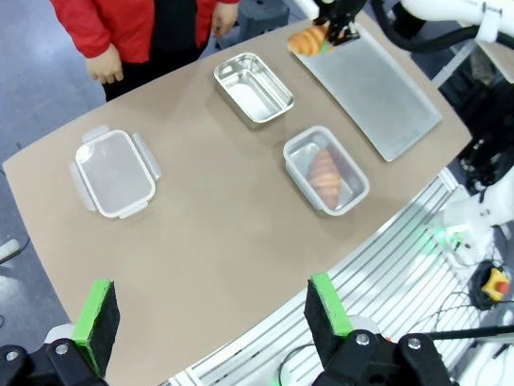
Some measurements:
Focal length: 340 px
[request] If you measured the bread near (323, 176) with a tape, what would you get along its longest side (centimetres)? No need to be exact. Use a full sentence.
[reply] The length of the bread near (323, 176) is about 11 centimetres.
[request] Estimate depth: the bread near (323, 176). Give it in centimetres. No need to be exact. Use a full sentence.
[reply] The bread near (323, 176) lies at roughly 71 centimetres from the camera.
